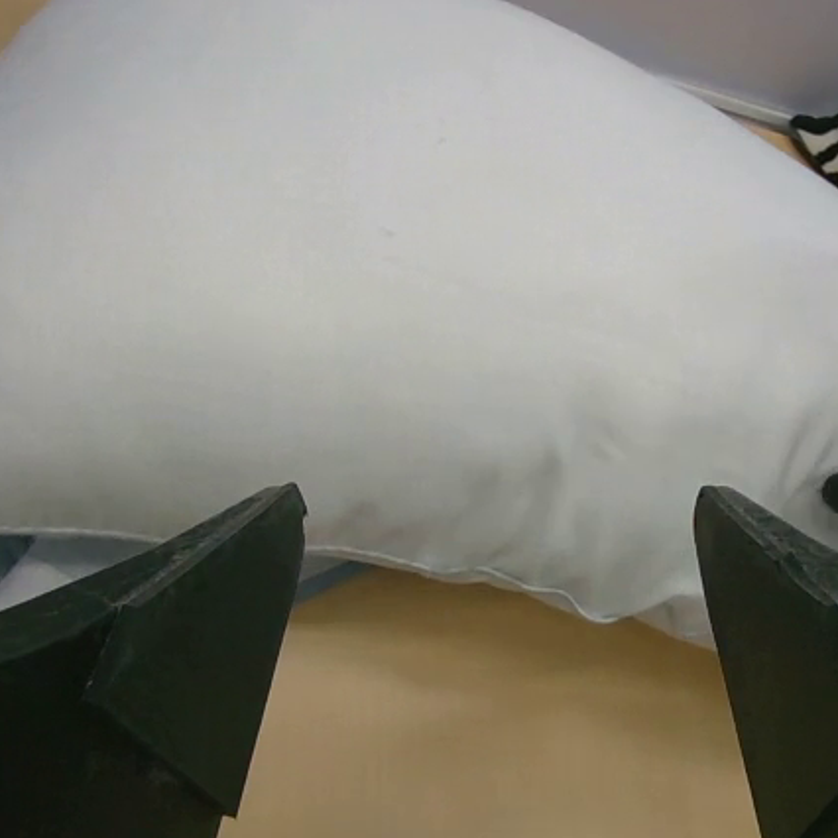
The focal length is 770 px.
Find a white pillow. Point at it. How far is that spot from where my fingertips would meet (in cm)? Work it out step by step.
Where the fingertips would meet: pixel (498, 498), depth ≈ 14.9 cm
White pillow: pixel (284, 207), depth ≈ 24.5 cm
Forward = object depth − fingertip depth = 24.5 − 14.9 = 9.6 cm
Right of the fingertips ≈ -7.2 cm
Down from the fingertips ≈ -8.2 cm
Straight-line distance = √(forward² + right² + down²) = √(9.6² + (-7.2)² + (-8.2)²) = 14.5 cm
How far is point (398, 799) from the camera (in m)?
0.37
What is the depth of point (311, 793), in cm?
35.7
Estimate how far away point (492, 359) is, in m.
0.26
